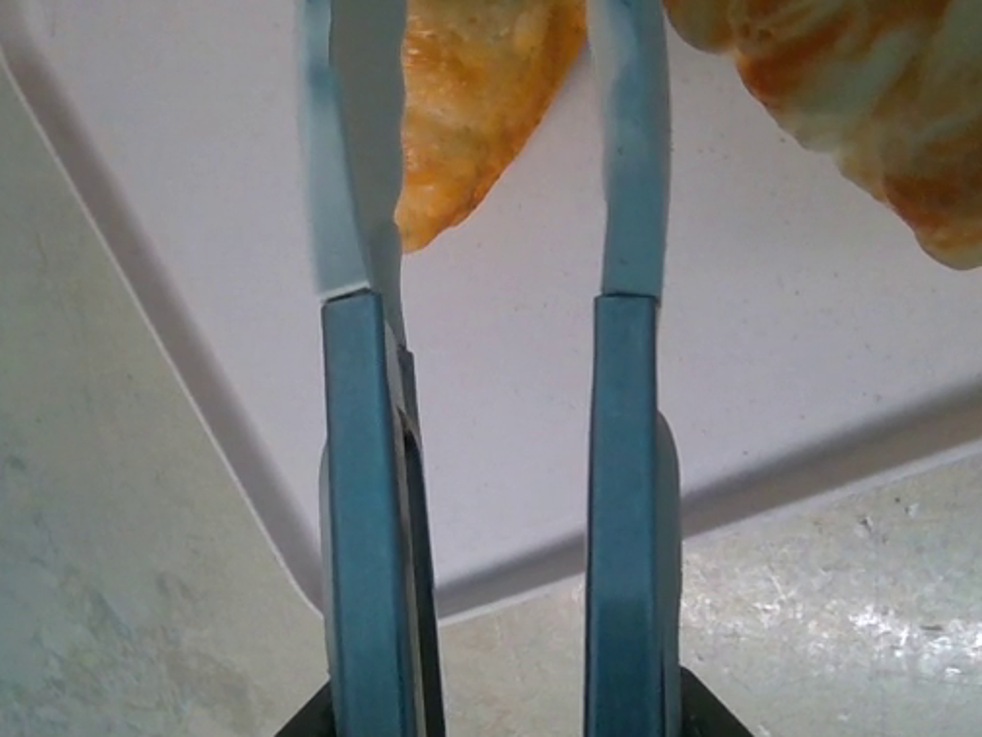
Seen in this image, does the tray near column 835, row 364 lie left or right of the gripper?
right

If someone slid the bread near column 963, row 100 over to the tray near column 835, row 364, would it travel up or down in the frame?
down

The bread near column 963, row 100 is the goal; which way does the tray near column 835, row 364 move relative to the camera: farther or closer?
closer

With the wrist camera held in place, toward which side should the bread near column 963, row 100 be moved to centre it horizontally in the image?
left

